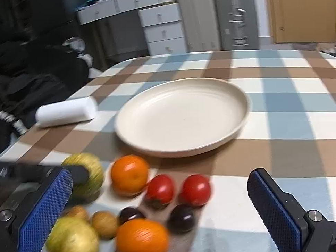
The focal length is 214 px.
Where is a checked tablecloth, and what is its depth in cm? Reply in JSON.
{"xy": [305, 149], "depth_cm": 23.3}
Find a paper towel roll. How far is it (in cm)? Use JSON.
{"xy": [66, 112], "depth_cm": 39.8}
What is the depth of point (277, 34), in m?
2.183
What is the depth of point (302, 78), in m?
0.392
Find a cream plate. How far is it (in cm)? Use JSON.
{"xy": [219, 93], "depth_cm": 38.4}
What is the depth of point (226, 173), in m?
0.238
